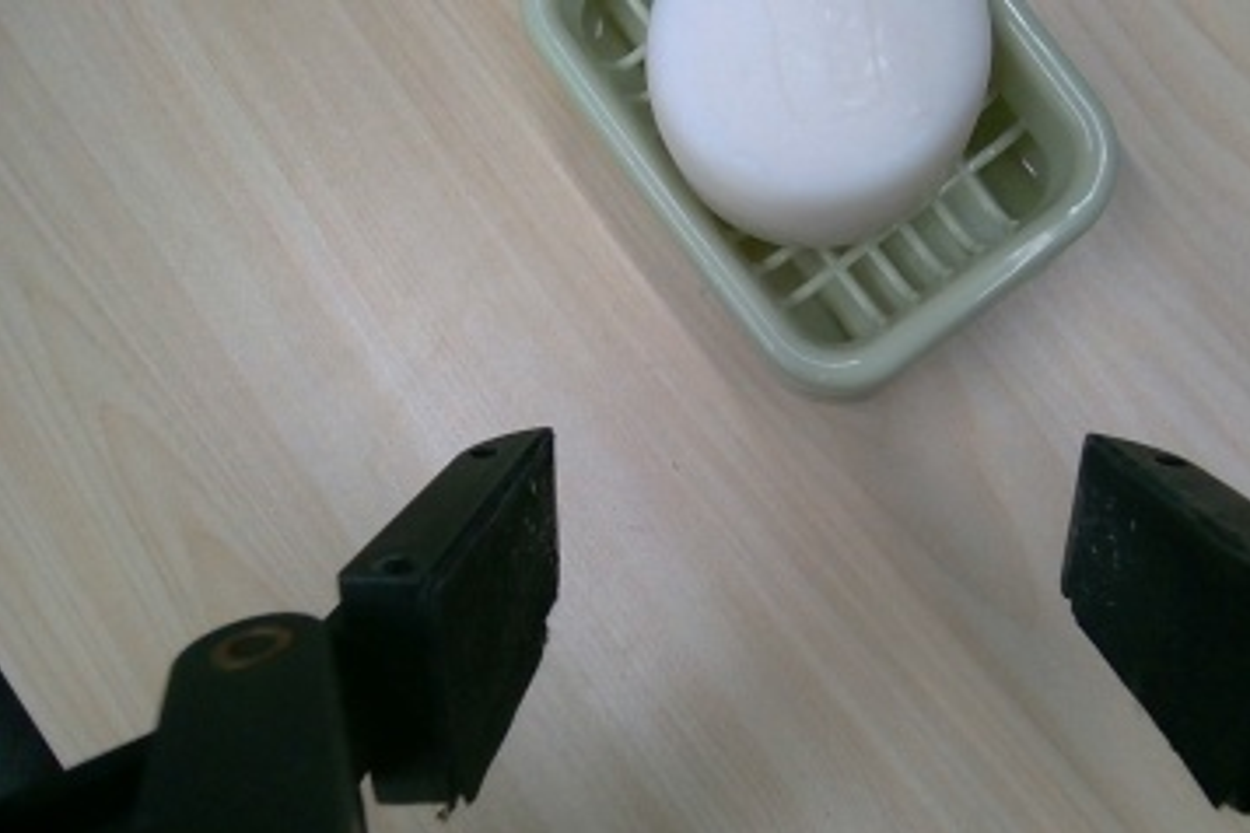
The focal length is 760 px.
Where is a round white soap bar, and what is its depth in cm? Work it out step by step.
Pixel: (817, 96)
Edges: (660, 124), (971, 124)
Size in the image = 971 - 660 = 311 px
Actual size: about 5.8 cm
Distance = focal length * actual size / size in the image = 760 * 5.8 / 311 = 14.2 cm
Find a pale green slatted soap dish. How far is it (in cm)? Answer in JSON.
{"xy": [845, 309], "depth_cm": 17.7}
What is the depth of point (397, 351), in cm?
20.1
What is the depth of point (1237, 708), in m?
0.07
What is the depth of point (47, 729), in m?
0.21
